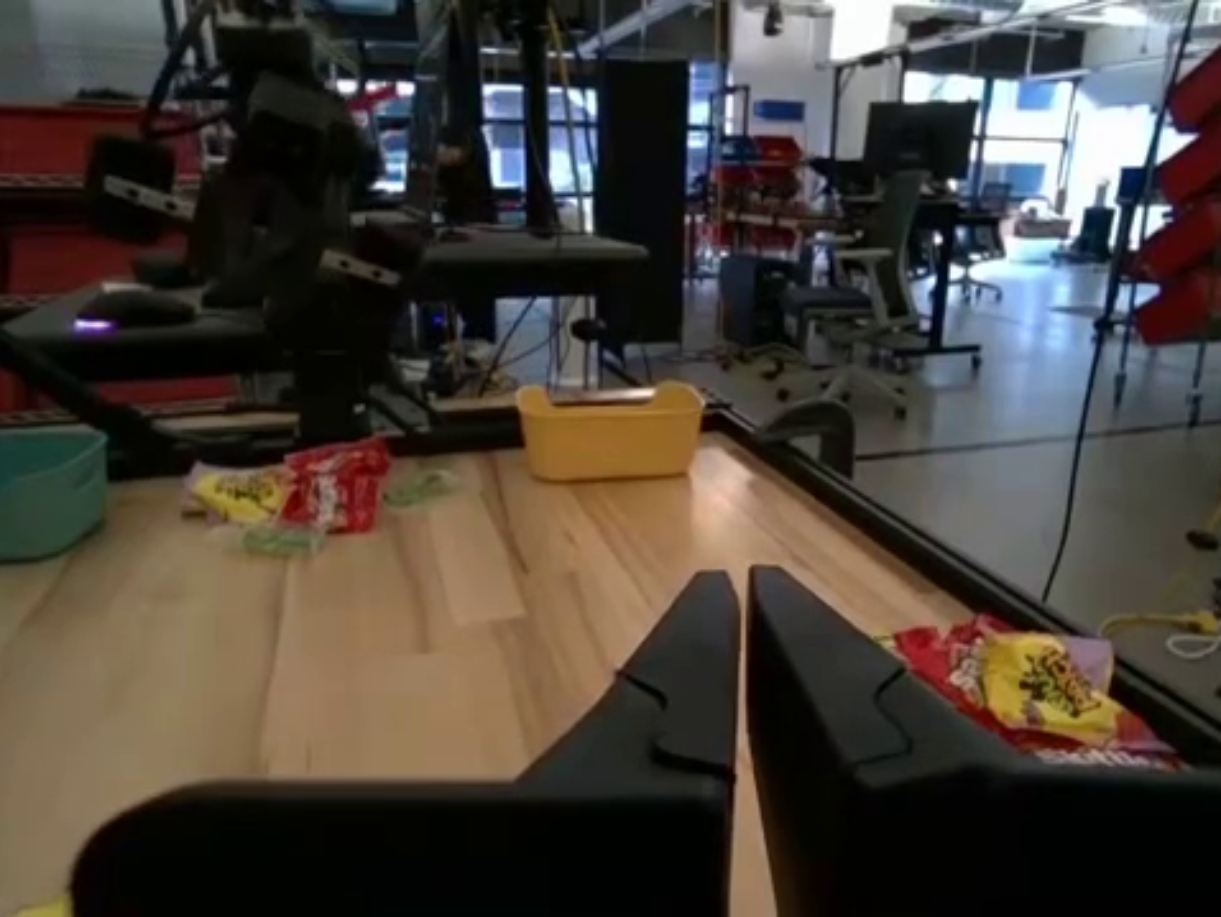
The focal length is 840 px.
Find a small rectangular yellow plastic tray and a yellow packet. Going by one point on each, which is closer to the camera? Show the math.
Small rectangular yellow plastic tray: at (588, 443), depth ≈ 66.8 cm
Yellow packet: at (1043, 698), depth ≈ 36.8 cm
Depths: 36.8 < 66.8
Closer: yellow packet
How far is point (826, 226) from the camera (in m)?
4.084
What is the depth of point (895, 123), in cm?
397.9
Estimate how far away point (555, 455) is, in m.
0.668
